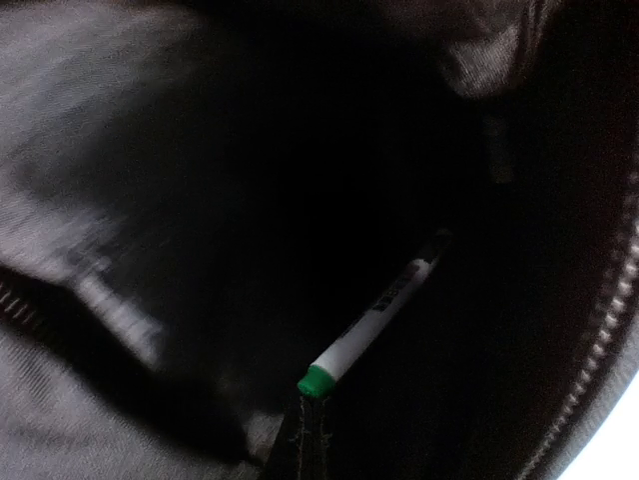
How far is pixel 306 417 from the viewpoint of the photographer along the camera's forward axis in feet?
0.267

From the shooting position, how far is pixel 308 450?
0.222ft

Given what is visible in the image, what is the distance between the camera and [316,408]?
85mm

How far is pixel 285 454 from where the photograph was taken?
6.5cm

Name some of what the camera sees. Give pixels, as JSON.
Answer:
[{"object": "green-capped marker", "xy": [374, 322]}]

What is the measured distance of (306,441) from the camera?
0.071m

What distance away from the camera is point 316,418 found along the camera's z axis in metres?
0.081
